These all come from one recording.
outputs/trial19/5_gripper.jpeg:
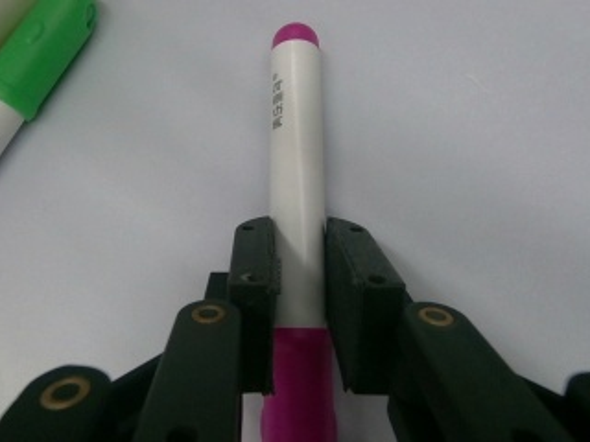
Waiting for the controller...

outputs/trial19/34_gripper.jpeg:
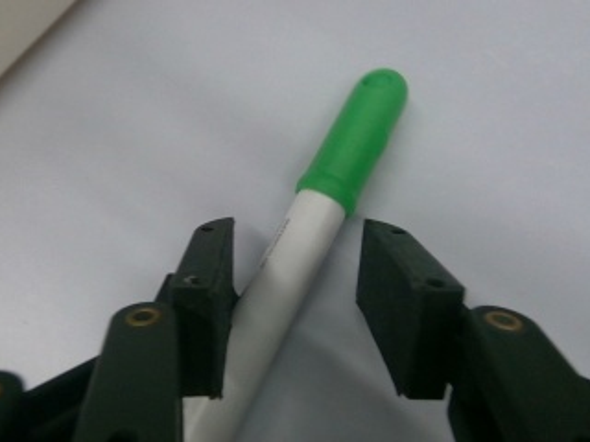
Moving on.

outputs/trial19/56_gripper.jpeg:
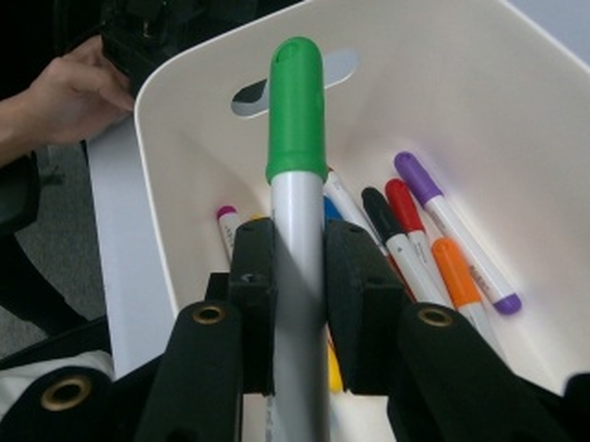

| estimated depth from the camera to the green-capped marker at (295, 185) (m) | 0.111 |
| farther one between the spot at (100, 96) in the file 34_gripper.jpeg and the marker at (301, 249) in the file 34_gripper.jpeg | spot at (100, 96) in the file 34_gripper.jpeg |
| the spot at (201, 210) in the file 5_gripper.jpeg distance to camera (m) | 0.117 |
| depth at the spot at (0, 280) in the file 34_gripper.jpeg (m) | 0.107 |
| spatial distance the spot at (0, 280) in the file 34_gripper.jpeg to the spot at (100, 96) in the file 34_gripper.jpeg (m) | 0.065 |
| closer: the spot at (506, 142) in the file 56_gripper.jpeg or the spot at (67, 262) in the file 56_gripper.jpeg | spot at (506, 142) in the file 56_gripper.jpeg |
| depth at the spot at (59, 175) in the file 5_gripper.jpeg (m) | 0.116 |
